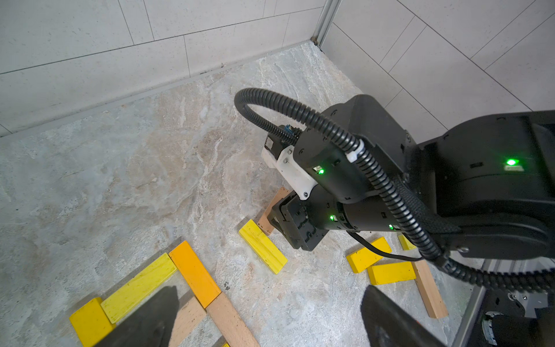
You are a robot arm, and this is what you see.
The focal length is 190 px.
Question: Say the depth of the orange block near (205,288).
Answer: 272mm

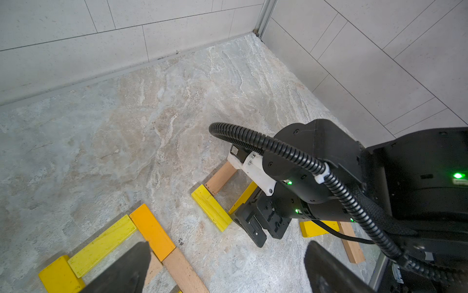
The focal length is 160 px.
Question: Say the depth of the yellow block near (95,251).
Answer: 242mm

